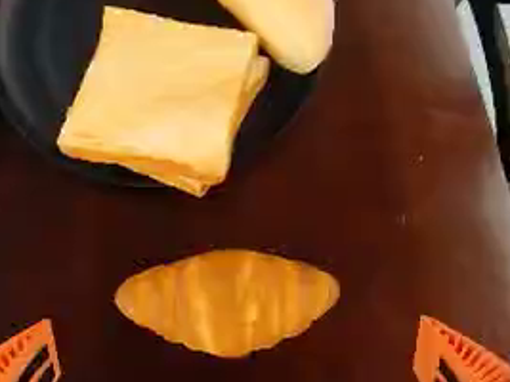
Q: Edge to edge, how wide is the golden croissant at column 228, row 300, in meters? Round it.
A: 0.06m
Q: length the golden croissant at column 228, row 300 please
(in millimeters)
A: 140mm
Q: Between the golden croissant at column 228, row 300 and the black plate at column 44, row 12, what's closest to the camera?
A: the golden croissant
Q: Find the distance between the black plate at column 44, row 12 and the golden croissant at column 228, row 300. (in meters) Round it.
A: 0.27m
